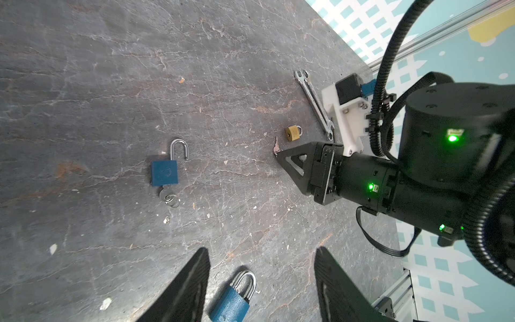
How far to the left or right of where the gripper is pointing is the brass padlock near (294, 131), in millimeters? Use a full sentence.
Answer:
Laterally, the brass padlock near (294, 131) lies away from the gripper tips by 66 millimeters to the right.
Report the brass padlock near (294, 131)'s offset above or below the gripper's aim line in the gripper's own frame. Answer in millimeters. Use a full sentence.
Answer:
The gripper's vertical error to the brass padlock near (294, 131), expressed in its own frame, is 25 millimeters down.
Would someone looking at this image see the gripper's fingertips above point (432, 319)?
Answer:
Yes.
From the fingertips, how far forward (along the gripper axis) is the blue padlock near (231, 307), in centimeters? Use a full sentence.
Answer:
Only counting the approach direction, the blue padlock near (231, 307) is forward of the fingertip plane by 4.9 centimeters.
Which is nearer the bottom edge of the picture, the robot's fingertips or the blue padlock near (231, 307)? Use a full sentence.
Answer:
The blue padlock near (231, 307) is closer to the bottom edge than the robot's fingertips.
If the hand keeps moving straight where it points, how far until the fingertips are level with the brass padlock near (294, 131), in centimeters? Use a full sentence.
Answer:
The forward offset of the brass padlock near (294, 131) from the gripper's fingertips along the gripper's axis is 25.5 centimeters.
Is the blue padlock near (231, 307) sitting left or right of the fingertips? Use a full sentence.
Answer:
Relative to the gripper, the blue padlock near (231, 307) is on the left.
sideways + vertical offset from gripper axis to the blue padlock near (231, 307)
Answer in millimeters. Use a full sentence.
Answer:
The in-plane displacement from the gripper axis to the blue padlock near (231, 307) amounts to 32 millimeters to the left and 147 millimeters down.
